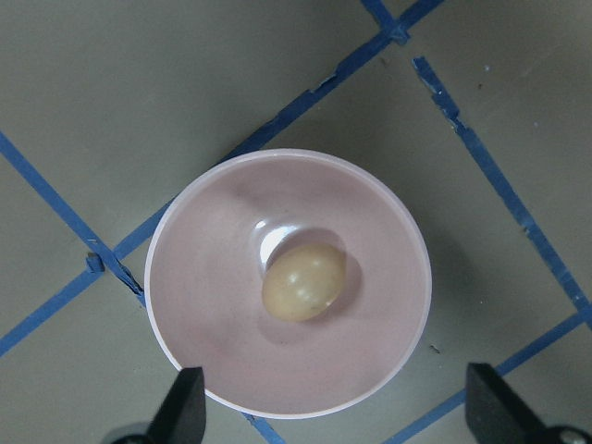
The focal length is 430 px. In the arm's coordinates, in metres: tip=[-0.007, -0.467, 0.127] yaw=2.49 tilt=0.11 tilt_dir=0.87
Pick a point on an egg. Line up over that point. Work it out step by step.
Egg: pixel (305, 279)
Where the gripper would land: (320, 288)
Offset right in the image ≈ -0.009 m
Offset up in the image ≈ 0.005 m
Image right, in the arm's axes = (cos(yaw), sin(yaw)) = (cos(2.49), sin(2.49)) = (-0.795, 0.606)
Image up, in the arm's axes = (-sin(yaw), cos(yaw)) = (-0.606, -0.795)
Move = offset right * image right + offset up * image up = -0.009 * (-0.795, 0.606) + 0.005 * (-0.606, -0.795) = (0.004, -0.009) m
New position = tip + move = (-0.007, -0.467) + (0.004, -0.009) = (-0.003, -0.476) m
Distance to move = sqrt(0.004^2 + (-0.009)^2) = 0.010 m
Already lined up (within 0.02 m)? 0.010 < 0.02, so yes
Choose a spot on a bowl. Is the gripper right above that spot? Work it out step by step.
Bowl: pixel (262, 203)
Where the gripper would land: (320, 288)
Offset right in the image ≈ -0.036 m
Offset up in the image ≈ 0.046 m
Image right, in the arm's axes = (cos(yaw), sin(yaw)) = (cos(2.49), sin(2.49)) = (-0.795, 0.606)
Image up, in the arm's axes = (-sin(yaw), cos(yaw)) = (-0.606, -0.795)
Move = offset right * image right + offset up * image up = -0.036 * (-0.795, 0.606) + 0.046 * (-0.606, -0.795) = (0.001, -0.058) m
New position = tip + move = (-0.007, -0.467) + (0.001, -0.058) = (-0.006, -0.525) m
Distance to move = sqrt(0.001^2 + (-0.058)^2) = 0.058 m
Lined up (within 0.02 m)? 0.058 >= 0.02, so no
